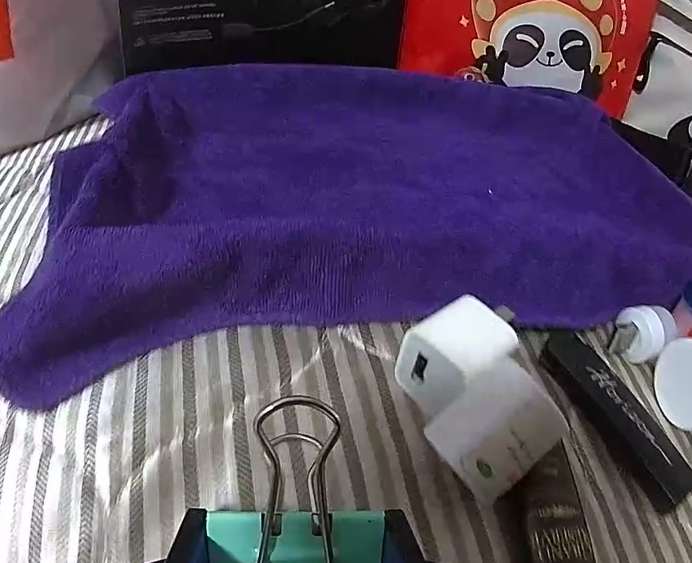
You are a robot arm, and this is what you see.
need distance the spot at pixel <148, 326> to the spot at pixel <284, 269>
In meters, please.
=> 0.049 meters
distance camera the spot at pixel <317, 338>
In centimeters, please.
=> 17.2 centimeters
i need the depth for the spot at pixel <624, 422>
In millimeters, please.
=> 147 millimeters
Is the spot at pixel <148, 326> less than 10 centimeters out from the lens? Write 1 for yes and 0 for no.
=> 0
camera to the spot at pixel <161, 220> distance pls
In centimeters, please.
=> 20.4 centimeters
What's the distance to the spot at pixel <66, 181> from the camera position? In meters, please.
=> 0.175 meters
